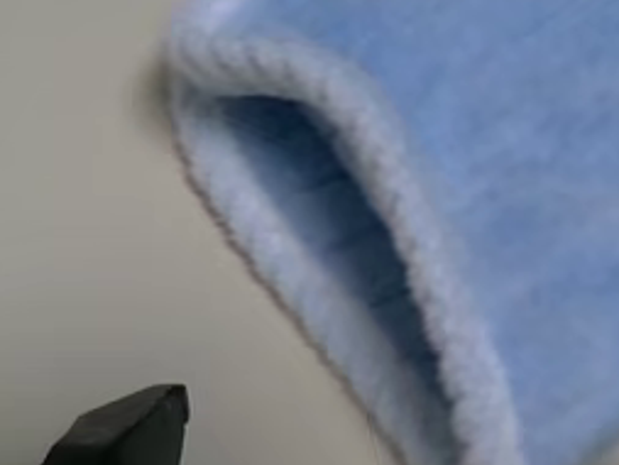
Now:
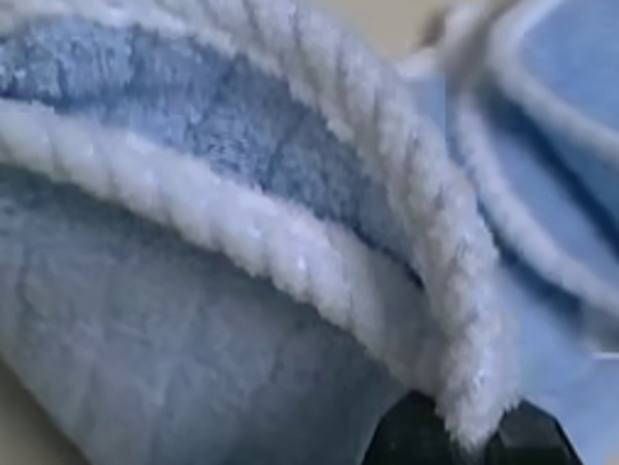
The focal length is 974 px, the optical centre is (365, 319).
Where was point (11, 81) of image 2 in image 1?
moved
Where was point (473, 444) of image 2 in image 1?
on the gripper
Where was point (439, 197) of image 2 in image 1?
moved
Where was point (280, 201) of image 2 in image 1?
moved
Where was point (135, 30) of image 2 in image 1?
moved
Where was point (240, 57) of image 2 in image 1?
moved
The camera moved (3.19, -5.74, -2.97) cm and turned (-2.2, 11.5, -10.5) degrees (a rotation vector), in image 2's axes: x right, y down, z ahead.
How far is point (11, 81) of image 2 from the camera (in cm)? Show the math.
Same point in image 1: it moved, so can't triangulate
Depth ≈ 12.2 cm
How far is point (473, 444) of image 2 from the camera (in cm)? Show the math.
Same point in image 1: it moves with the camera, so can't triangulate
Depth ≈ 10.4 cm
